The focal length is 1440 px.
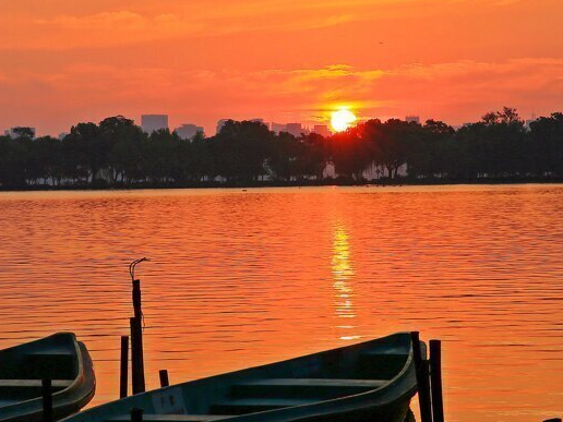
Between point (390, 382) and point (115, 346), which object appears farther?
point (115, 346)

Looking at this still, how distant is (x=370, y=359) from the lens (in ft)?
93.0

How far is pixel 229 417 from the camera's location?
23104mm

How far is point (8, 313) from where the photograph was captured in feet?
170

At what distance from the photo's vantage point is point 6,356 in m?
28.7

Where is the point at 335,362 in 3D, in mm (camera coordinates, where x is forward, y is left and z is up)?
(28146, -1030, -2916)

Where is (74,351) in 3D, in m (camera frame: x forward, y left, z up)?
(28.76, 4.12, -2.81)

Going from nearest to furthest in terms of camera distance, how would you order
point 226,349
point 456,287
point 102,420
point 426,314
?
point 102,420 < point 226,349 < point 426,314 < point 456,287

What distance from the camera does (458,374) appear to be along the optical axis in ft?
117

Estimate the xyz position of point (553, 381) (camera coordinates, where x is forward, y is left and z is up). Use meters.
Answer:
(34.12, -6.27, -3.92)

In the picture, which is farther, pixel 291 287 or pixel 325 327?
pixel 291 287

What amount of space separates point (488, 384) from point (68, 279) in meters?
37.4

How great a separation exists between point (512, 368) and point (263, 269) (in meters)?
38.2

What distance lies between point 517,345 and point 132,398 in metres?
19.4

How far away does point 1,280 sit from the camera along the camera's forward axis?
222 feet

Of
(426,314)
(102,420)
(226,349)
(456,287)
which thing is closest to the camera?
(102,420)

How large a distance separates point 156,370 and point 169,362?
1.38 meters

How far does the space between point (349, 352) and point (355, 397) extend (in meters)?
4.63

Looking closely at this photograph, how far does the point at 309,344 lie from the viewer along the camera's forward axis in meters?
42.9

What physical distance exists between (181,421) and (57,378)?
20.9ft

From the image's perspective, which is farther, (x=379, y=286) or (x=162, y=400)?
(x=379, y=286)

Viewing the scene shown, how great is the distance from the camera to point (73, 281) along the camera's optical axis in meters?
67.0

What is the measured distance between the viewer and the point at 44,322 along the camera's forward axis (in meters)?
48.6
